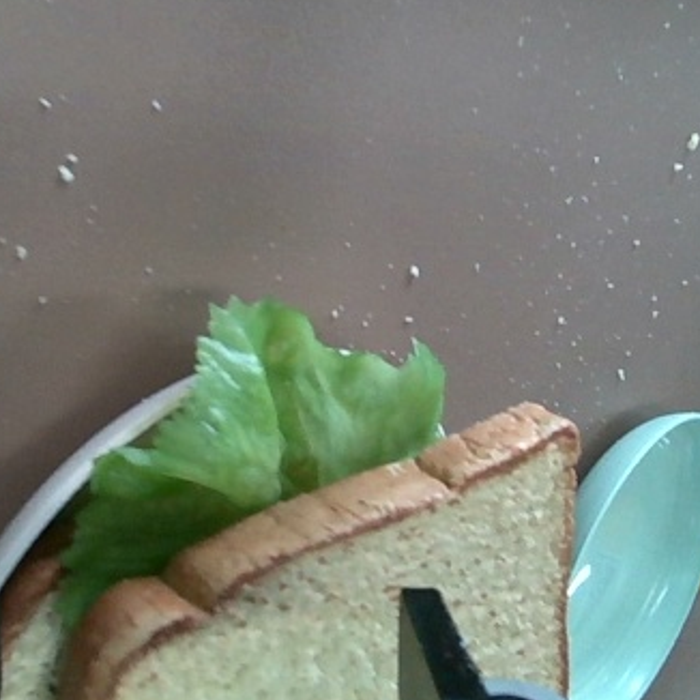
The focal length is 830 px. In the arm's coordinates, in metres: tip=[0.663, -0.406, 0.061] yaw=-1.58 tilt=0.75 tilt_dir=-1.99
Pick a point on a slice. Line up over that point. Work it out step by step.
Slice: pixel (228, 681)
Where the gripper would land: (98, 529)
Error right in the image ≈ 0.015 m
Error up in the image ≈ -0.036 m
Image right, in the arm's axes = (cos(yaw), sin(yaw)) = (cos(-1.58), sin(-1.58)) = (-0.009, -1.000)
Image up, in the arm's axes = (-sin(yaw), cos(yaw)) = (1.000, -0.009)
Move = error right × image right + error up × image up = 0.015 × (-0.009, -1.000) + (-0.036) × (1.000, -0.009) = (-0.036, -0.015) m
Goal = tip + move = (0.663, -0.406) + (-0.036, -0.015) = (0.627, -0.421) m
Distance to move = √((-0.036)² + (-0.015)²) = 0.039 m
Lined up already (within 0.02 m)? 0.039 ≥ 0.02, so no
